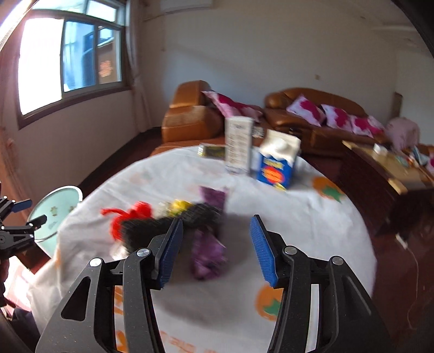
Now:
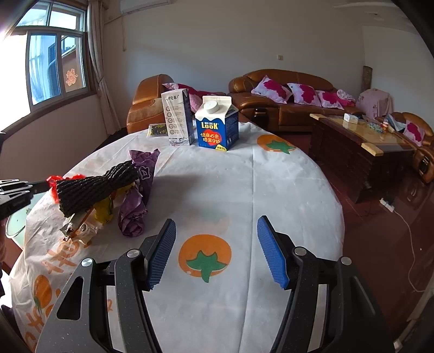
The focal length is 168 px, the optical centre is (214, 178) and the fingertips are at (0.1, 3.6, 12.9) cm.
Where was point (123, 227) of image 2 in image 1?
[197, 272]
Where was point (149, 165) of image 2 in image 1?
[222, 207]
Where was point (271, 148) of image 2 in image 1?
[326, 195]
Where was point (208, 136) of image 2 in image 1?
[269, 173]
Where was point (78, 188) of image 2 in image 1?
[149, 228]
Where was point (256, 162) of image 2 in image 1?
[315, 210]
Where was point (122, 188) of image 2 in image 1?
[193, 229]
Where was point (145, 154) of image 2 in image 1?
[219, 195]
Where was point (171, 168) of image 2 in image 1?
[235, 205]
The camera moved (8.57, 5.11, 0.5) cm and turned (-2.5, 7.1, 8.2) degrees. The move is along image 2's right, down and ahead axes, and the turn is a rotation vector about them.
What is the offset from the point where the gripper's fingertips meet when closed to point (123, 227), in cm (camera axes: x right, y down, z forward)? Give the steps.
Same point in image 1: (197, 272)
Lens distortion: too large to triangulate
Depth by eye: about 17.7 cm
Right of the camera: about -11.2 cm
Down from the camera: about 6.0 cm
From the fingertips = (right, down, depth) - fingertips = (-11.2, 6.0, 17.7) - (0.1, 3.6, 12.9) = (-11.3, 2.4, 4.8) cm
Is that point where the fingertips would close? no
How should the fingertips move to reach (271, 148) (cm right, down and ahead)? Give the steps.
Same point in image 1: (326, 195)
Lens distortion: too large to triangulate
Depth by eye: about 32.5 cm
Right of the camera: about 11.6 cm
Down from the camera: about -6.0 cm
From the fingertips = (right, down, depth) - fingertips = (11.6, -6.0, 32.5) - (0.1, 3.6, 12.9) = (11.5, -9.6, 19.6) cm
Is that point where the fingertips would close? no
